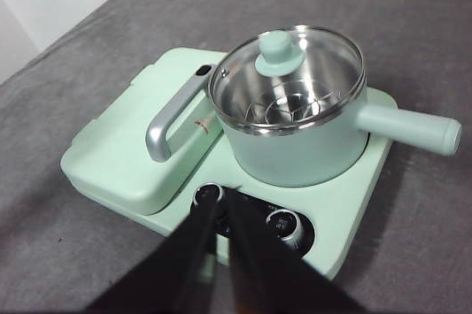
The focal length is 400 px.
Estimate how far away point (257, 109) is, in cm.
40.7
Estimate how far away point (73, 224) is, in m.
0.538
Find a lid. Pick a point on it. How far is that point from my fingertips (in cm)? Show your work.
Where the fingertips would meet: pixel (224, 204), depth ≈ 12.3 cm
Lid: pixel (288, 80), depth ≈ 40.3 cm
Ahead = object depth − fingertip depth = 40.3 − 12.3 = 28.0 cm
Right of the fingertips ≈ 6.7 cm
Down from the fingertips ≈ -5.7 cm
Total distance = √(ahead² + right² + down²) = √(28.0² + 6.7² + (-5.7)²) = 29.3 cm
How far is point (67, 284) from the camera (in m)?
0.471
